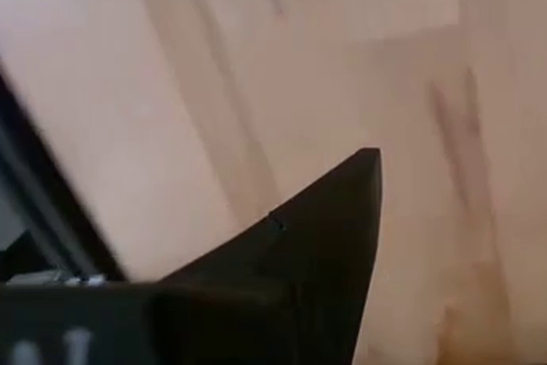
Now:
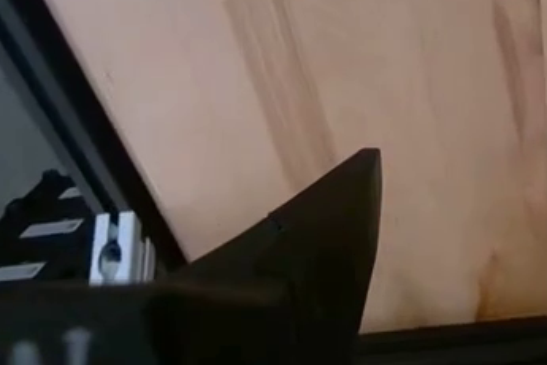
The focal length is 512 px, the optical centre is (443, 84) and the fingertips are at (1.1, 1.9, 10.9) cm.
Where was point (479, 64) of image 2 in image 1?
[420, 141]
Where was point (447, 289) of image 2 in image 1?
[407, 344]
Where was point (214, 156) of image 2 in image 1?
[172, 218]
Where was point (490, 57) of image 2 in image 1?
[430, 135]
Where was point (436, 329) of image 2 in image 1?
out of view
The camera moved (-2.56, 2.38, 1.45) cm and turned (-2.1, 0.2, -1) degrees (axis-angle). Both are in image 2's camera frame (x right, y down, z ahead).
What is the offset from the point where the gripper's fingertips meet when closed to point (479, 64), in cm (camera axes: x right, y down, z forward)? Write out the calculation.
In image 1: (420, 141)
Lens distortion: small
Without the rotation = (420, 141) rotated by (2.1, -0.2, 1) degrees = (417, 122)
Shift in x = 417 - 479 = -62 px
Pixels from centre = 417 - 443 = -26 px
Depth = (focal length × move right - pixels from centre × move ahead) / shift = (512 × (-2.56) - (-26) × 1.45) / (-62) = (-1310.72 - (-37.7)) / (-62) = -1273.02 / (-62) = 20.5 cm
Right of the camera = (x - centre x) × depth / focal length = (479 - 443) × 20.5 / 512 = 1.4 cm
Down from the camera = (y - centre y) × depth / focal length = (64 - 84) × 20.5 / 512 = -0.8 cm
Offset = (right, down, depth) - fingertips = (1.4, -0.8, 20.5) - (1.1, 1.9, 10.9) = (0.3, -2.7, 9.6) cm
Between the fingers? no
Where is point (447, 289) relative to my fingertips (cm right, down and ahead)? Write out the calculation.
In image 1: (407, 344)
Lens distortion: small
Without the rotation = (407, 344) rotated by (2.1, -0.2, 1) degrees = (402, 320)
Shift in x = 402 - 447 = -45 px
Pixels from centre = 402 - 443 = -41 px
Depth = (focal length × move right - pixels from centre × move ahead) / shift = (512 × (-2.56) - (-41) × 1.45) / (-45) = (-1310.72 - (-59.45)) / (-45) = -1251.27 / (-45) = 27.8 cm
Right of the camera = (x - centre x) × depth / focal length = (447 - 443) × 27.8 / 512 = 0.2 cm
Down from the camera = (y - centre y) × depth / focal length = (289 - 84) × 27.8 / 512 = 11.1 cm
Offset = (right, down, depth) - fingertips = (0.2, 11.1, 27.8) - (1.1, 1.9, 10.9) = (-0.9, 9.2, 16.9) cm
Between the fingers? no
